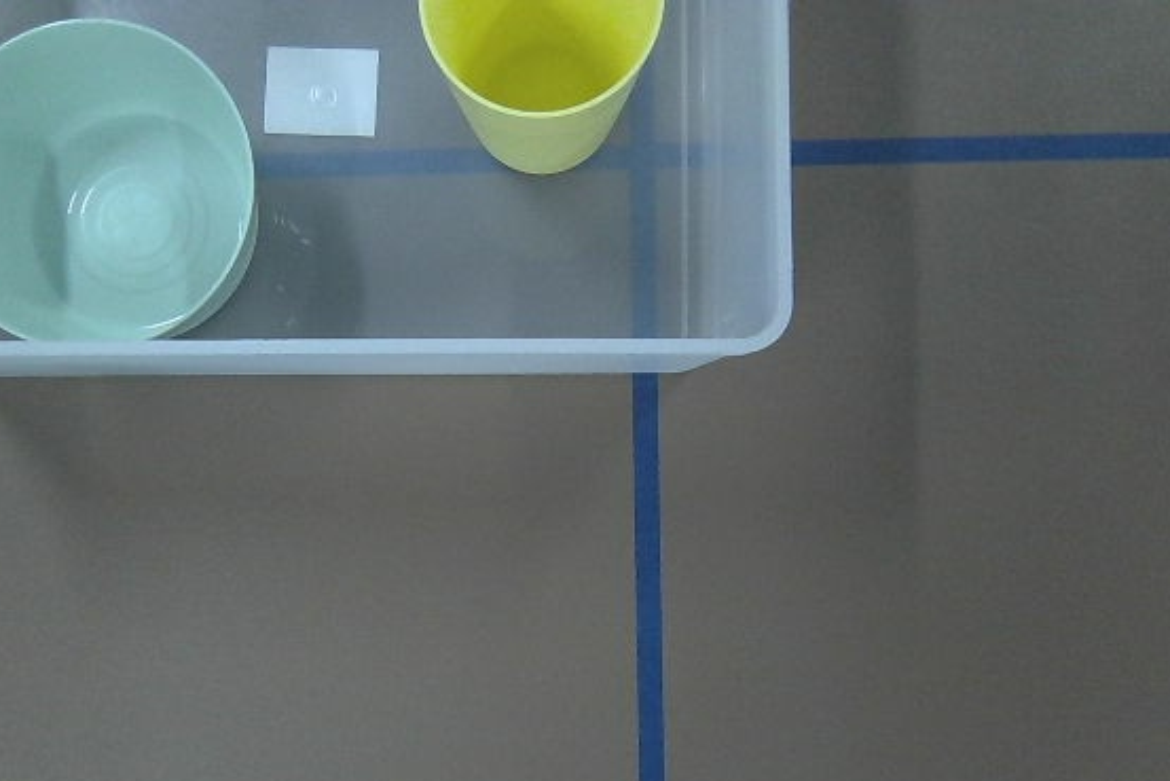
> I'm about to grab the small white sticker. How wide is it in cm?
4.5 centimeters
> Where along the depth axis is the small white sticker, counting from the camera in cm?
39.1 centimeters
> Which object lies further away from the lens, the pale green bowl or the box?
the pale green bowl
